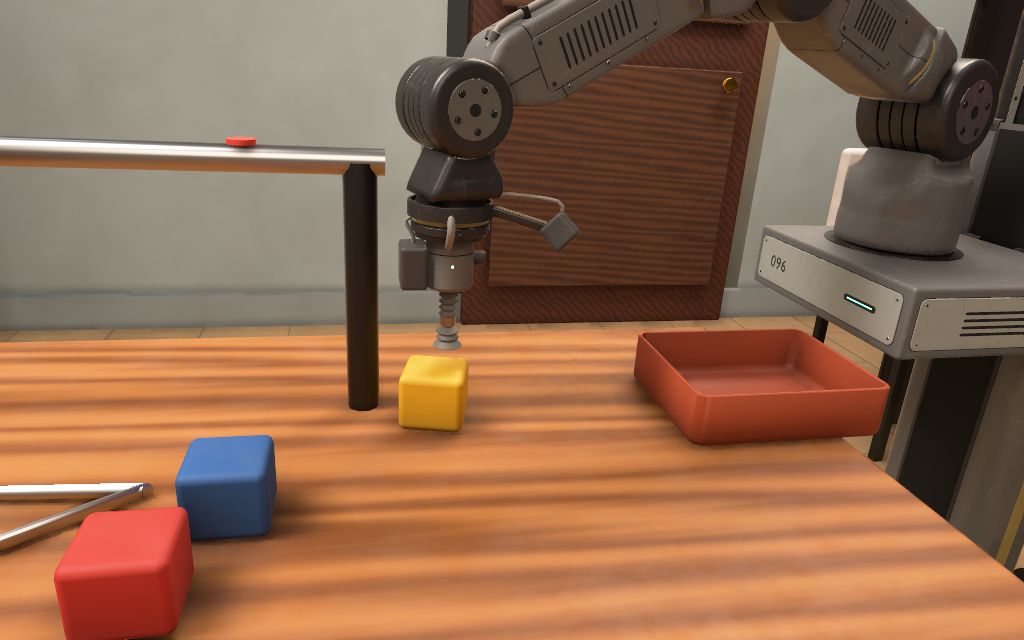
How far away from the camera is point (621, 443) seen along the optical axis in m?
0.609

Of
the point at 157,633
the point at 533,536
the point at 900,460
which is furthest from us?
the point at 900,460

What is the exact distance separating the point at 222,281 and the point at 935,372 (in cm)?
243.2

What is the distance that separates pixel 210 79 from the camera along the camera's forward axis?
2.474 meters

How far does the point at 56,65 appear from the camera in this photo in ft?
7.760

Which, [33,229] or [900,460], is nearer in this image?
[900,460]

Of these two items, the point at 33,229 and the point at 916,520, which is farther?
the point at 33,229

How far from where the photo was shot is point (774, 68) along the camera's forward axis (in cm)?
289.2

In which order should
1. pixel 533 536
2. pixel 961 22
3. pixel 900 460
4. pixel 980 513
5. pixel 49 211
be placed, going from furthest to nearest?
pixel 961 22, pixel 49 211, pixel 900 460, pixel 980 513, pixel 533 536

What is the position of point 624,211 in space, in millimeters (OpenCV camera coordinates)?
(455, -439, 2853)

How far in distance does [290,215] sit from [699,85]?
1653mm

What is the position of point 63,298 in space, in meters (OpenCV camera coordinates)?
(-1.650, -0.079, 2.596)

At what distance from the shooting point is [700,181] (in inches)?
113.20

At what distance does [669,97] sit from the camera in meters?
2.726

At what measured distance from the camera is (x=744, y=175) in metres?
3.130

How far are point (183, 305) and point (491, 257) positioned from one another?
3.916 feet

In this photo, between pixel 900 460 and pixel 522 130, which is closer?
pixel 900 460

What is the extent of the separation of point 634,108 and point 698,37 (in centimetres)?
36.3

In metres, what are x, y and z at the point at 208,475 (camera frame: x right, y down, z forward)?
(-0.190, 0.098, 0.443)

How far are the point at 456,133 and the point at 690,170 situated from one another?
250.3 cm

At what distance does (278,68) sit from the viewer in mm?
2506

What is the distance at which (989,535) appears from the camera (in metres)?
1.000

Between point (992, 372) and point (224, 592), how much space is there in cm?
99.4
